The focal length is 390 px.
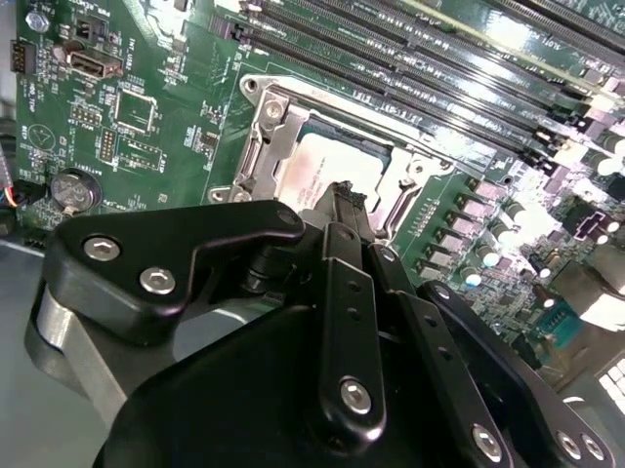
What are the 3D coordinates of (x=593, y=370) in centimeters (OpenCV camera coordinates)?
(14.7, 7.2, 19.9)

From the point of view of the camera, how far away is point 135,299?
0.066 metres

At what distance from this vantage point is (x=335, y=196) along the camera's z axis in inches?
5.85

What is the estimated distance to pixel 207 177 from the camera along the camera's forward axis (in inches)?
7.34

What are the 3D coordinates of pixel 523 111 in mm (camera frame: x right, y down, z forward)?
(91, -52, 164)

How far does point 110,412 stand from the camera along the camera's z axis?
0.212ft

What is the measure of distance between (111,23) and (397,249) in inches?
6.45

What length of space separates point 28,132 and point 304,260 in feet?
0.510

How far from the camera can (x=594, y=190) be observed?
7.26 inches

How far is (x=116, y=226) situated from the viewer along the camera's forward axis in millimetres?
79

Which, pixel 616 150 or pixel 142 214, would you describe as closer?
pixel 142 214

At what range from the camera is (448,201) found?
0.189 metres

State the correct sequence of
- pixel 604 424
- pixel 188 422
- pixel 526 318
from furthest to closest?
pixel 526 318 → pixel 604 424 → pixel 188 422

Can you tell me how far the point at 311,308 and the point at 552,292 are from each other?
17.9cm

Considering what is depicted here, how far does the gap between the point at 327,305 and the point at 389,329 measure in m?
0.025

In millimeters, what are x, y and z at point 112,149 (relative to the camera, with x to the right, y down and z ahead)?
(-94, -39, 181)

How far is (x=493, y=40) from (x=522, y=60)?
1.5 cm

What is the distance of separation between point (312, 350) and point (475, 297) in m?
0.172

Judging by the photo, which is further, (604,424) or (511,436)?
(604,424)

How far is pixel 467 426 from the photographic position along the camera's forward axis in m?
0.066

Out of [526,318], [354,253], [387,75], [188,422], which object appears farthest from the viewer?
[526,318]

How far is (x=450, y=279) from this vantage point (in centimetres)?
21.2

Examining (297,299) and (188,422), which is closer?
(188,422)
